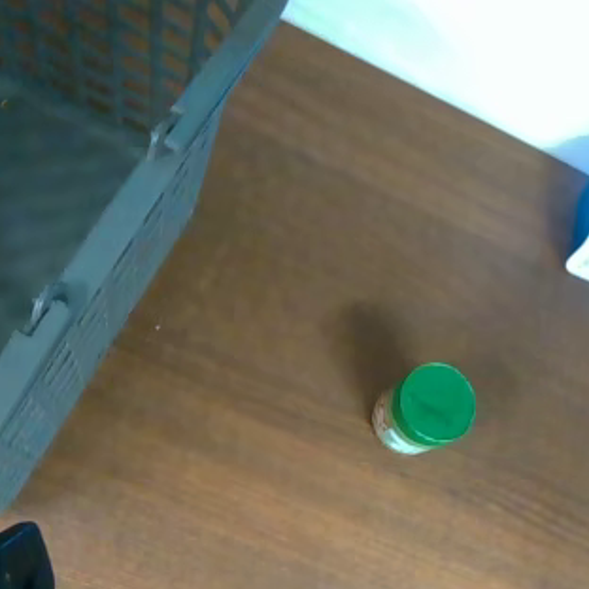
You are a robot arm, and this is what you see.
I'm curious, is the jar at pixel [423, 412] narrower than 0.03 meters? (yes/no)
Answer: no
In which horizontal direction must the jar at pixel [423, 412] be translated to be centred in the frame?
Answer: left
